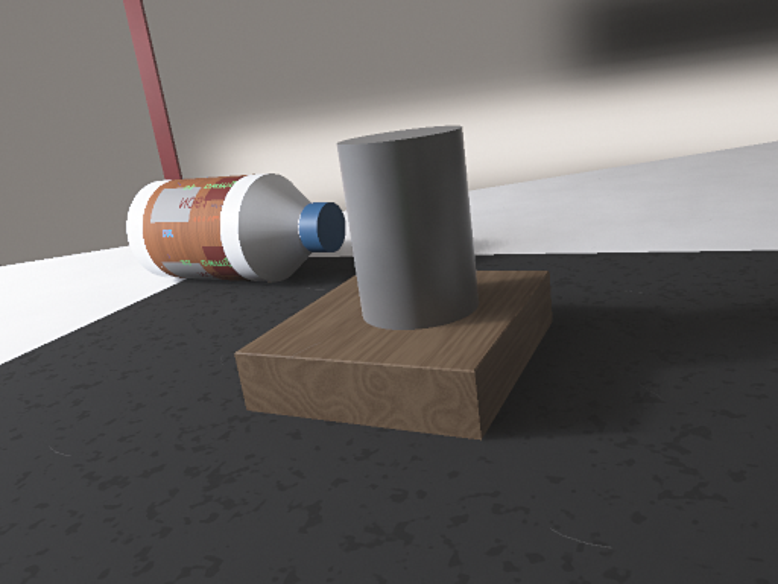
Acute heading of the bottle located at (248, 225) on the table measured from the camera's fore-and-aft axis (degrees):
58
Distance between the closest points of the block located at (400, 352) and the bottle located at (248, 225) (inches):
2.4
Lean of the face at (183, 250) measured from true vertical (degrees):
10
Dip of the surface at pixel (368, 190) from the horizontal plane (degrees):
90
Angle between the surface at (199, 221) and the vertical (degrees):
21
